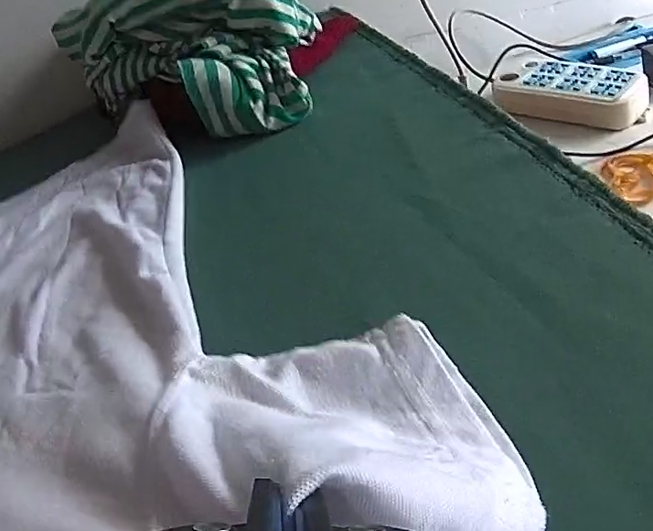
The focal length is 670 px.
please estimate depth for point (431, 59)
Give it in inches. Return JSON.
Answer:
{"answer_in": 34.5}
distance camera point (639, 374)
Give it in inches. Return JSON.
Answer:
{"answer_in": 9.5}
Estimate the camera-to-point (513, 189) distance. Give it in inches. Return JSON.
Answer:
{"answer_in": 14.5}
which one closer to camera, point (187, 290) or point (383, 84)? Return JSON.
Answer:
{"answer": "point (187, 290)"}
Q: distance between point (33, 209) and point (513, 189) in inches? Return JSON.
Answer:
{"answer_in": 16.4}
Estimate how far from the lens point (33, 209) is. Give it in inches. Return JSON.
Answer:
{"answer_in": 22.4}
